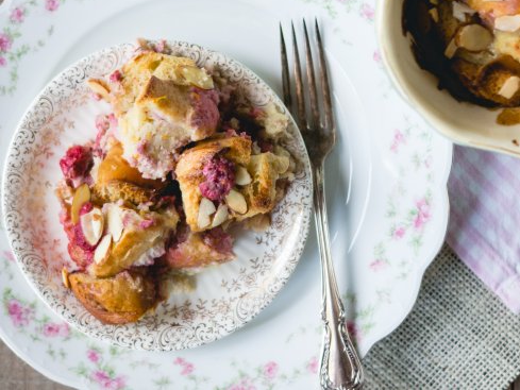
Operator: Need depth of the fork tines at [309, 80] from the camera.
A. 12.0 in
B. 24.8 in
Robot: B
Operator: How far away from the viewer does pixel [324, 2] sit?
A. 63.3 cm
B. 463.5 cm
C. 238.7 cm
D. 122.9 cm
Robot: A
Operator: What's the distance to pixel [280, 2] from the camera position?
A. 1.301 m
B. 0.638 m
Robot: B
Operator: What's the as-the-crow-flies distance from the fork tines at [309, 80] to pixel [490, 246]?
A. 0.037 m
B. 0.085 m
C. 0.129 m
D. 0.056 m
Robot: C
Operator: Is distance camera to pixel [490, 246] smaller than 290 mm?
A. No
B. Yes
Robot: A
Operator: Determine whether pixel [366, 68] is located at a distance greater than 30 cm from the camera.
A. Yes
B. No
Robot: A
